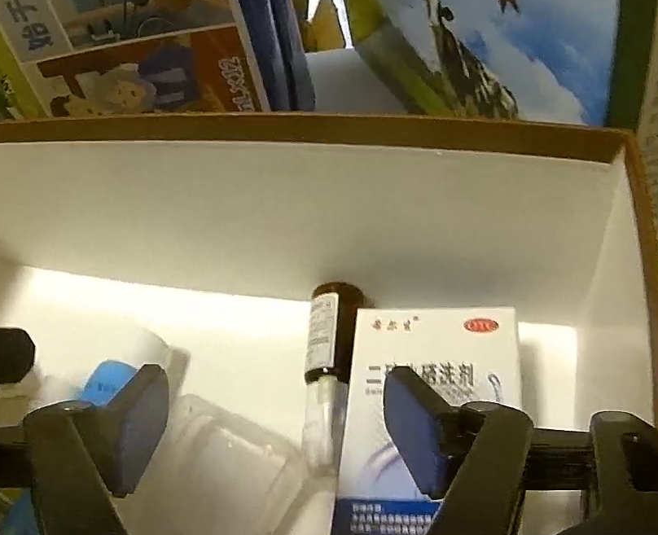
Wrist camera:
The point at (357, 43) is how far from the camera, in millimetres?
approximately 433 mm

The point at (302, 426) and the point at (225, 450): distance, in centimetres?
approximately 3.6 cm

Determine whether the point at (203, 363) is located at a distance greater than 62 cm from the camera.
no

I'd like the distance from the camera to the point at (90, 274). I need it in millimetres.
approximately 334 mm

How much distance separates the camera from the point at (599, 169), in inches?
approximately 7.5 in

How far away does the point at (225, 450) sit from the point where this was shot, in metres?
approximately 0.262 m

